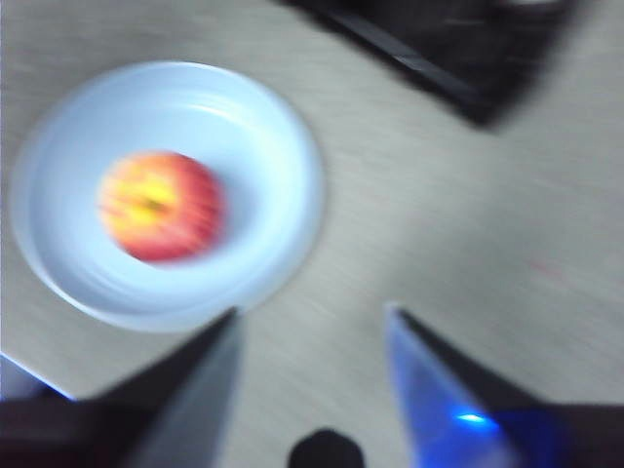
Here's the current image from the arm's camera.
[request] the depth at the plate near (x=263, y=147)?
[reply] About 34.6 centimeters from the camera.
[request] How far off is the surface at (x=81, y=216) from whoever took this picture?
[reply] 31.7 centimeters or so.
[request] Find the distance between the surface at (x=63, y=116) and the camera.
[reply] It's about 31.6 centimeters away.
[request] If I'm looking through this camera, how far away is the surface at (x=557, y=346)?
[reply] About 33.2 centimeters.
